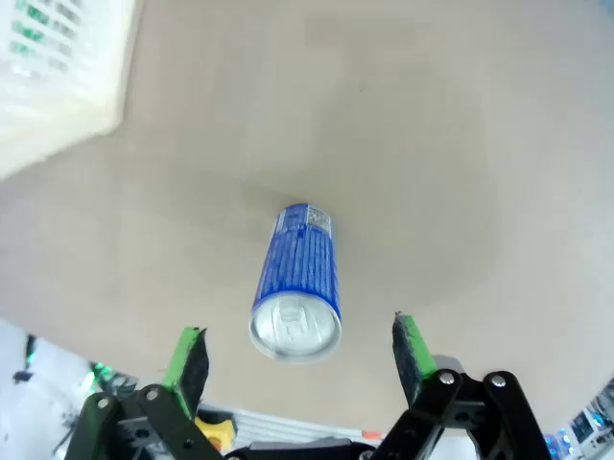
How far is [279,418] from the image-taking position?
0.45m

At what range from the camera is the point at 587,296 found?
28.1 centimetres

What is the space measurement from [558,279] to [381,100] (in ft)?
0.82

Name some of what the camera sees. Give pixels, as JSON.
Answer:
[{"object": "blue can", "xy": [298, 288]}, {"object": "basket", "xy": [58, 78]}]

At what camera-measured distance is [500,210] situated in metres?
0.27

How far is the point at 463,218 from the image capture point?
280mm

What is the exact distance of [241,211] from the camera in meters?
0.32

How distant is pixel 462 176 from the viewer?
0.27m

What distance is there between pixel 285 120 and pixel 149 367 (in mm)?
408

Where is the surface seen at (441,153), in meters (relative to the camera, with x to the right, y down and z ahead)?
(0.115, -0.069, 0.260)

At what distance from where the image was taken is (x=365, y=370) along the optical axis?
37.5 centimetres

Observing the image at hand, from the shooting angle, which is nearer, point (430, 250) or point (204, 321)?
point (430, 250)

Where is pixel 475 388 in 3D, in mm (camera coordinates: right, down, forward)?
(64, 55, 108)

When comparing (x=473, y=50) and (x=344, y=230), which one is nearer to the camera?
(x=473, y=50)

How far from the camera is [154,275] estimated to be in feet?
1.25

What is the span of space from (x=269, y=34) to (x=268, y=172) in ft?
0.39

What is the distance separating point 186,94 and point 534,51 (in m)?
0.30

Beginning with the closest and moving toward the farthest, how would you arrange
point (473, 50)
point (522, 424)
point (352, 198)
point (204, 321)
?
point (522, 424)
point (473, 50)
point (352, 198)
point (204, 321)
